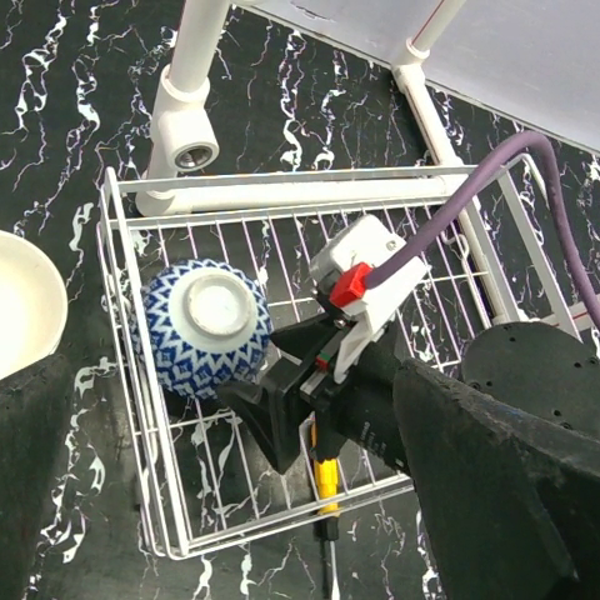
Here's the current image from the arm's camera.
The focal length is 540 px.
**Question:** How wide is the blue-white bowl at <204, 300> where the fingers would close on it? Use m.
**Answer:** 0.092 m

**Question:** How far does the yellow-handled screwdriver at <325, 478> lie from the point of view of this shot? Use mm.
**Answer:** 464 mm

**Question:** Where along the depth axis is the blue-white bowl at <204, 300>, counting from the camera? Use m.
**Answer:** 0.395 m

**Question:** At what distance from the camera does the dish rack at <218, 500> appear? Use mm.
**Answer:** 441 mm

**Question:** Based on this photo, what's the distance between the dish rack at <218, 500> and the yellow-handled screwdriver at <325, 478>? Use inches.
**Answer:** 3.7 in

